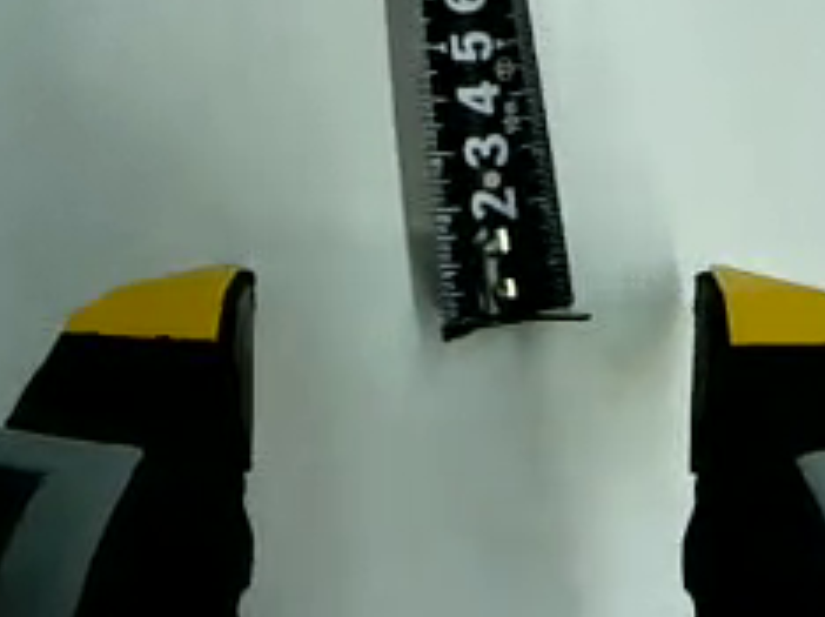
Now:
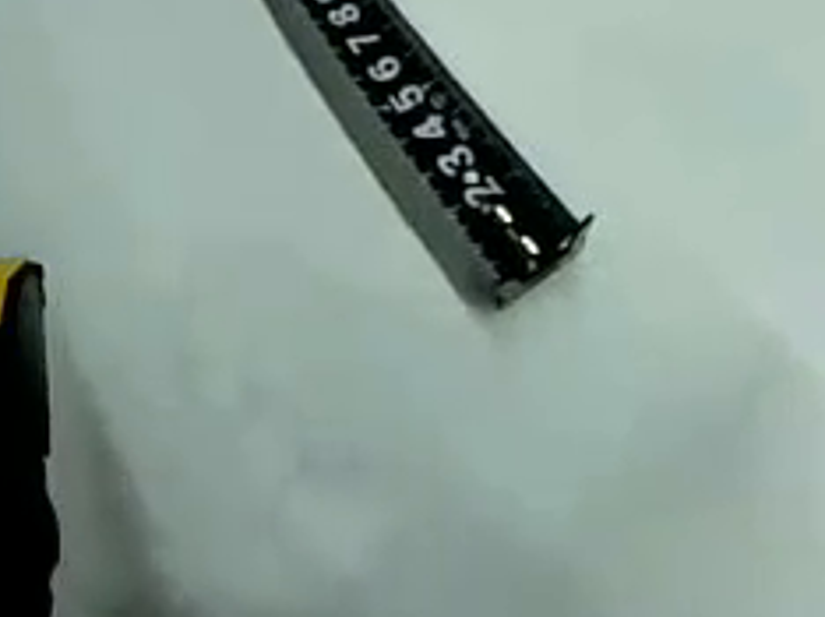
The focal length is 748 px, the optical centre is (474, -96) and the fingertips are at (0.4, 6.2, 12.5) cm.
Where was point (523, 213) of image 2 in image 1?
[522, 252]
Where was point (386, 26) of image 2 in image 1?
out of view
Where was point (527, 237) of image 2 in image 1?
[510, 281]
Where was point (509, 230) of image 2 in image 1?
[493, 265]
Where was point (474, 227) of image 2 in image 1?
[461, 242]
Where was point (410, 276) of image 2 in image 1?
[375, 255]
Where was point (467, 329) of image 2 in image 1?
[403, 342]
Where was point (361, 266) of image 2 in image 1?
[330, 214]
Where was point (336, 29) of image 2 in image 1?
out of view
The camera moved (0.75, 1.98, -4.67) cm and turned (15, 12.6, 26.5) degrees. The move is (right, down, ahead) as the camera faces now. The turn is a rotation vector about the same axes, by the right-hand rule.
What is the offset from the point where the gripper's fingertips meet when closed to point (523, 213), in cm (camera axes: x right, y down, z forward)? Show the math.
Match in image 1: (522, 252)
Lens distortion: large, but it mostly cancels out here
With the camera's turn undone = (522, 252) rotated by (-15, -12.6, -26.5) degrees = (580, 483)
Disparity in y = 483 - 213 = 270 px
Pixels from centre = 483 - (-96) = 579 px
Depth = (focal length · move down - pixels from centre · move ahead) / disparity = (748 · 1.98 - 579 · (-4.67)) / 270 = (1481.04 - (-2703.93)) / 270 = 4184.97 / 270 = 15.5 cm
Right of the camera ≈ 1.1 cm
Down from the camera ≈ 6.8 cm
From the fingertips = (right, down, depth) - fingertips = (1.1, 6.8, 15.5) - (0.4, 6.2, 12.5) = (0.7, 0.6, 3.0) cm
Is that point where the fingertips would close? no
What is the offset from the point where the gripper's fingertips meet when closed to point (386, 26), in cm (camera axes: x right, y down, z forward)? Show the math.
Match in image 1: out of view, so can't triangulate
Depth ≈ 18.9 cm
Right of the camera = (x - centre x) · depth / focal length = (386 - 474) · 18.9 / 748 = -2.2 cm
Down from the camera = (y - centre y) · depth / focal length = (26 - (-96)) · 18.9 / 748 = 3.1 cm
From the fingertips = (right, down, depth) - fingertips = (-2.2, 3.1, 18.9) - (0.4, 6.2, 12.5) = (-2.6, -3.1, 6.4) cm
Is that point where the fingertips would close? no
